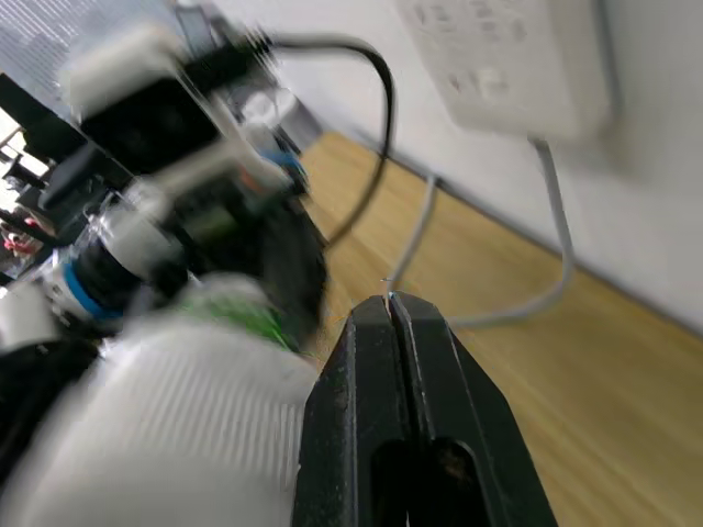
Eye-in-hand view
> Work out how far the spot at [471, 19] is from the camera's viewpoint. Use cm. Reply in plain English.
Relative to the camera, the spot at [471, 19] sits at a depth of 18.9 cm.
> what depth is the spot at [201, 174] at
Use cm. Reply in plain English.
The spot at [201, 174] is at a depth of 18.5 cm.
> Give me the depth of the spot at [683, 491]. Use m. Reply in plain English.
Along the camera's viewing axis, the spot at [683, 491] is 0.240 m out.
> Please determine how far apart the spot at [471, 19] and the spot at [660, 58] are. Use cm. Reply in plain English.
The distance of the spot at [471, 19] from the spot at [660, 58] is about 7.7 cm.
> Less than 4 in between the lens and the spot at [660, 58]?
No
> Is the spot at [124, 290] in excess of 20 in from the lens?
No
